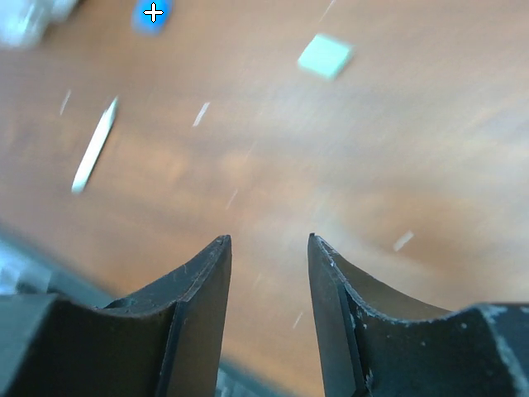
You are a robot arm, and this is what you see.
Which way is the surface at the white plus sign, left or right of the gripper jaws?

left

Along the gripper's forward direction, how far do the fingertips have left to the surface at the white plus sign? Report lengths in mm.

264mm

